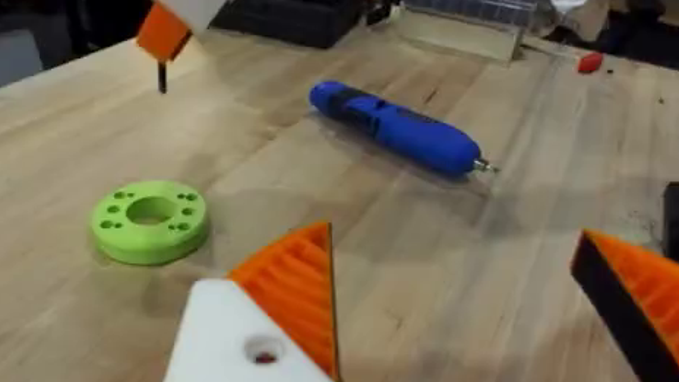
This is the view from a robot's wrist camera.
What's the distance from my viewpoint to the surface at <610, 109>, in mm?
710 mm
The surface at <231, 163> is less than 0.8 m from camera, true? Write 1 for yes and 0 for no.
1
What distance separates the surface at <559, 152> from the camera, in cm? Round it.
60 cm
